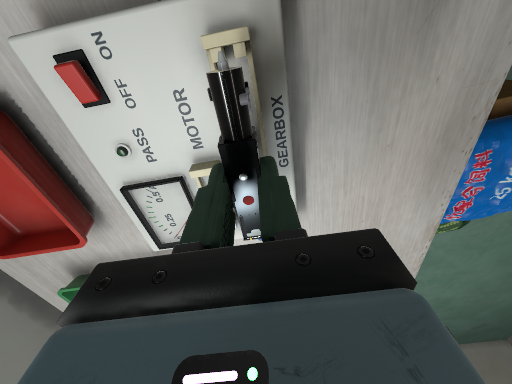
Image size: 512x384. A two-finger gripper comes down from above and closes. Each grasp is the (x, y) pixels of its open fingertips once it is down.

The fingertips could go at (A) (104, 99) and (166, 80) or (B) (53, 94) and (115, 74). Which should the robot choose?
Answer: B

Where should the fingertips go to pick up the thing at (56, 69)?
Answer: [[59, 88], [105, 76]]

